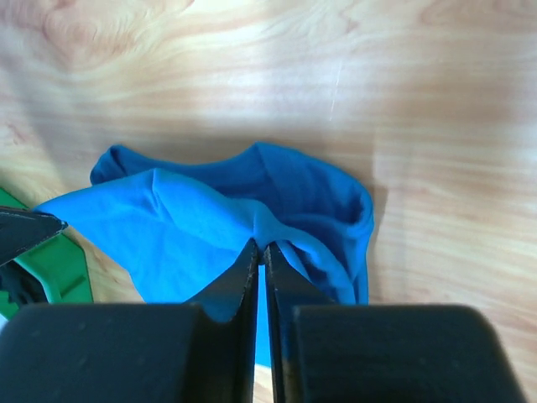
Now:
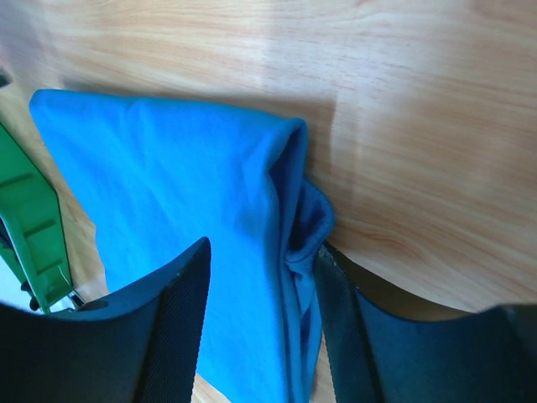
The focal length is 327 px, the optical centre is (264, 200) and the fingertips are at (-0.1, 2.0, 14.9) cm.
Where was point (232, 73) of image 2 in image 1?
[250, 105]
